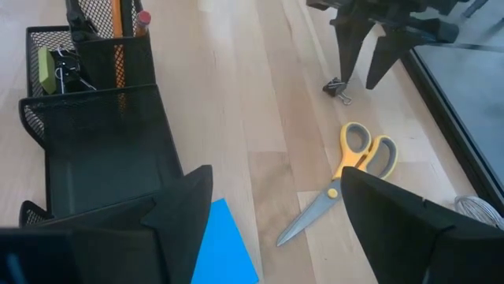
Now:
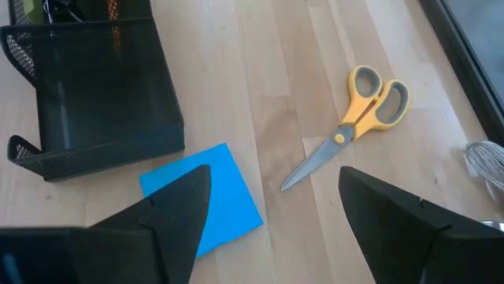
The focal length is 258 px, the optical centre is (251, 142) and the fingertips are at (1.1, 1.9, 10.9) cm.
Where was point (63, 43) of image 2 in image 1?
[73, 109]
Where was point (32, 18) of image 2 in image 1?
[46, 85]
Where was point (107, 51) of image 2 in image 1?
[113, 115]
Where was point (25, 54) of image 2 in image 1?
[38, 120]
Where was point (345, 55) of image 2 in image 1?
[337, 113]
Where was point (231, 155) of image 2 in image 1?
[228, 211]
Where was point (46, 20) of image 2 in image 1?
[58, 86]
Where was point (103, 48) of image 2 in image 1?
[109, 112]
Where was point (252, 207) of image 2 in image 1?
[248, 264]
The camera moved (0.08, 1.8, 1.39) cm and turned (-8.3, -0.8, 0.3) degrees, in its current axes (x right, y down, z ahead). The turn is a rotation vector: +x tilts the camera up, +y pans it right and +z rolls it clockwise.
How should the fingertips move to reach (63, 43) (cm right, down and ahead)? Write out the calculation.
In image 1: (73, 109)
Lens distortion: small
Without the rotation = (73, 109) rotated by (8.3, 0.8, -0.3) degrees = (73, 71)
Shift in y = 71 − 43 = 28 px
Pixels from centre = 71 − 142 = -71 px
Depth = (focal length × move down − pixels from centre × move ahead) ÷ shift = (258 × 1.8 − (-71) × 1.39) ÷ 28 = (464.4 − (-98.69)) ÷ 28 = 563.09 ÷ 28 = 20.1 cm
Right of the camera ≈ -14.9 cm
Down from the camera ≈ -7.8 cm
Offset = (right, down, depth) − fingertips = (-14.9, -7.8, 20.1) − (1.1, 1.9, 10.9) = (-16.0, -9.7, 9.2) cm
Would closing now pinch that exact spot? no
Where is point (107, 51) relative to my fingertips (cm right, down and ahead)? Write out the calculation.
In image 1: (113, 115)
Lens distortion: small
Without the rotation = (113, 115) rotated by (8.3, 0.8, -0.3) degrees = (114, 77)
Shift in y = 77 − 51 = 26 px
Pixels from centre = 77 − 142 = -65 px
Depth = (focal length × move down − pixels from centre × move ahead) ÷ shift = (258 × 1.8 − (-65) × 1.39) ÷ 26 = (464.4 − (-90.35)) ÷ 26 = 554.75 ÷ 26 = 21.3 cm
Right of the camera = (x − centre x) × depth ÷ focal length = (107 − 251) × 21.3 ÷ 258 = -11.9 cm
Down from the camera = (y − centre y) × depth ÷ focal length = (51 − 142) × 21.3 ÷ 258 = -7.5 cm
Offset = (right, down, depth) − fingertips = (-11.9, -7.5, 21.3) − (1.1, 1.9, 10.9) = (-13.0, -9.4, 10.4) cm
Would closing now pinch that exact spot? no
